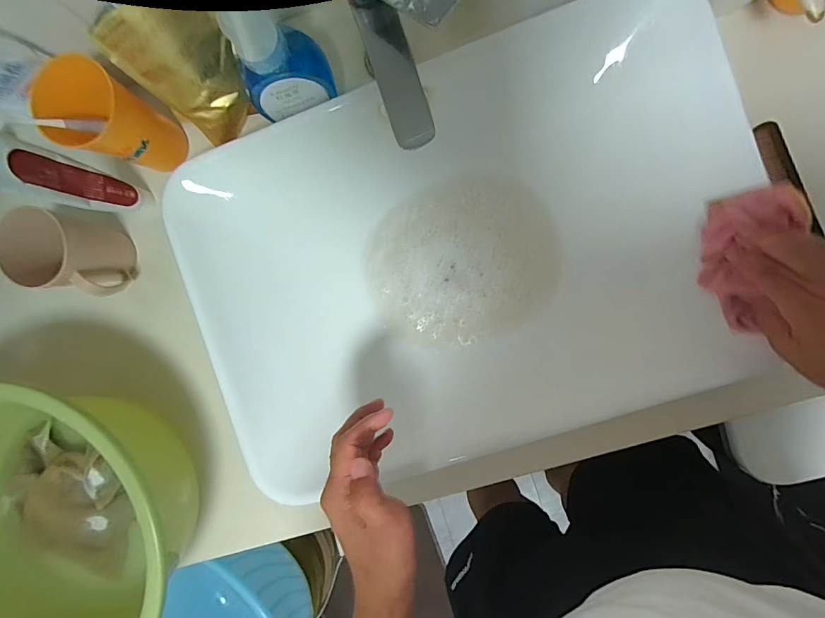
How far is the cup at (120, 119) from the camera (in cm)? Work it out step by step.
Edges: (42, 67), (174, 169)
Actual span: about 18.1 cm
Span in pixels = sqrt((174 - 42)^2 + (169 - 67)^2) = 167 px
Focal length: about 400 px
Depth = focal length * actual span / span in pixels = 400 * 18.1 / 167 = 43.4 cm
